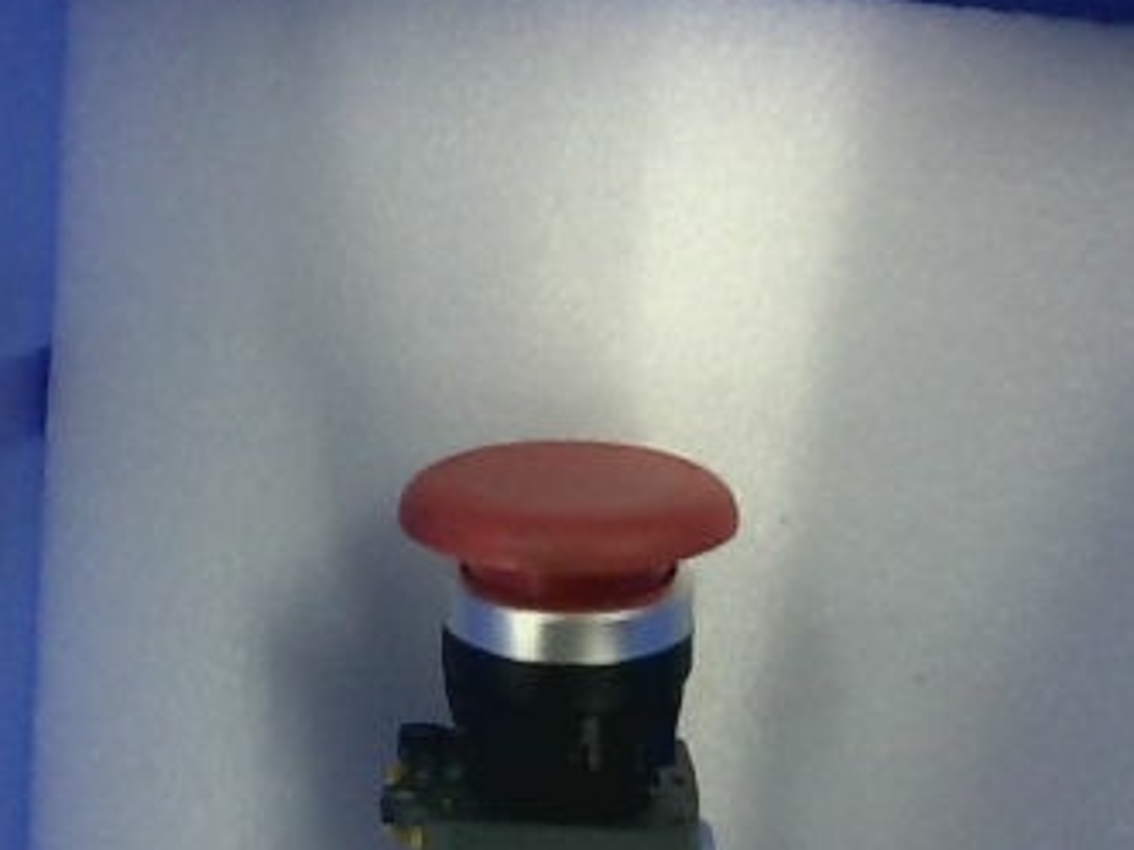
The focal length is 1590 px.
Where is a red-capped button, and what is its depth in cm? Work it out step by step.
Pixel: (549, 522)
Edges: (402, 526), (734, 526)
Size in pixels = 734 − 402 = 332 px
True size ≈ 3.9 cm
Depth = focal length × true size ÷ size in pixels = 1590 × 3.9 ÷ 332 = 18.7 cm
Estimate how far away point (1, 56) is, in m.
0.174
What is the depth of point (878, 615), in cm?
20.5
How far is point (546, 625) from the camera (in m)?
0.174
